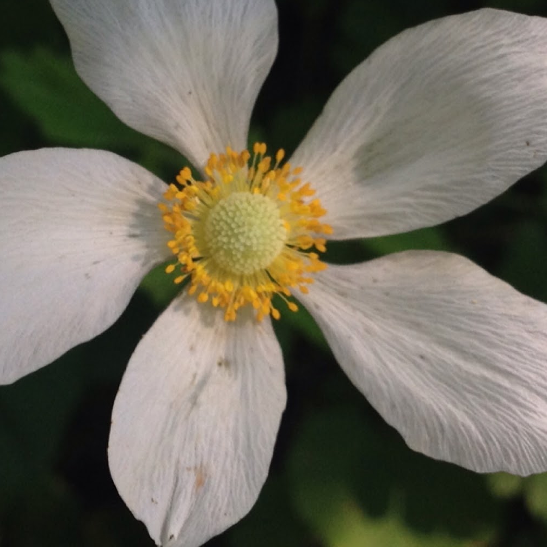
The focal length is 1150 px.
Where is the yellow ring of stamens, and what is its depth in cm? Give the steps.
Location: (245, 231)
Opposite edges: (204, 168), (295, 311)
Size in pixels = √((295 - 204)² + (311 - 168)²) = 169 px
Actual size ≈ 1.6 cm
Depth = focal length · actual size / size in pixels = 1150 · 1.6 / 169 = 10.9 cm
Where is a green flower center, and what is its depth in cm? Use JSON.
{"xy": [244, 233], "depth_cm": 10.5}
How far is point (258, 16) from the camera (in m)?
0.10
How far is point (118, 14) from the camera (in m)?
0.10
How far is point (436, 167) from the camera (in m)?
0.10
